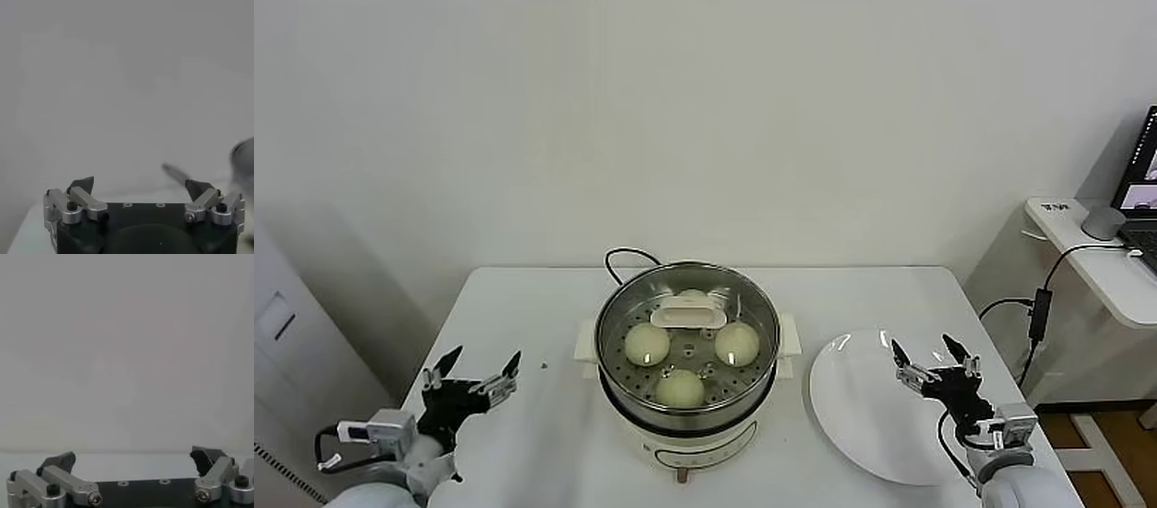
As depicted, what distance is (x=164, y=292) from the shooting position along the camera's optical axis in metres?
0.513

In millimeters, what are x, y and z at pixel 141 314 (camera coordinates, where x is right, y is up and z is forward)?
(26, 120, 524)

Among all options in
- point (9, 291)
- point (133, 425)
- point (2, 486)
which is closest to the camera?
point (2, 486)

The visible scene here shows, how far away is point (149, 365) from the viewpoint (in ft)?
1.802

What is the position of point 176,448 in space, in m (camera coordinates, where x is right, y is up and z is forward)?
(0.104, -0.140, 0.595)

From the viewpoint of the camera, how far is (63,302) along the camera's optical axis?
1.711 feet

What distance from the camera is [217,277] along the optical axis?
1.657 ft

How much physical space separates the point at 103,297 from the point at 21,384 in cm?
23.6

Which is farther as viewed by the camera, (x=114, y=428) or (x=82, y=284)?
(x=114, y=428)

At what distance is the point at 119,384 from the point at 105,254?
236mm

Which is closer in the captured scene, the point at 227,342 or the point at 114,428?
the point at 227,342

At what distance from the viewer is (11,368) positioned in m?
0.559

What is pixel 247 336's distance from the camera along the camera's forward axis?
1.738 feet

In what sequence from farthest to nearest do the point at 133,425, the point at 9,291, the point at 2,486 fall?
the point at 133,425, the point at 9,291, the point at 2,486

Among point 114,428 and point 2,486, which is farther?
point 114,428

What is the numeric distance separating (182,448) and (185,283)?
0.321 meters

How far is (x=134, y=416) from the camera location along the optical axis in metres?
0.579

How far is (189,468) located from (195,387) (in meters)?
0.152

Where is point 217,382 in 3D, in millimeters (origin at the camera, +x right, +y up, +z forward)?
(172, -3, 554)

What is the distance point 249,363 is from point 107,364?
26.8 cm

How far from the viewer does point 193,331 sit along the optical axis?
0.530 metres

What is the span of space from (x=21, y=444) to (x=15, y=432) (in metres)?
0.032

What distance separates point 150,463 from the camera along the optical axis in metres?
0.545
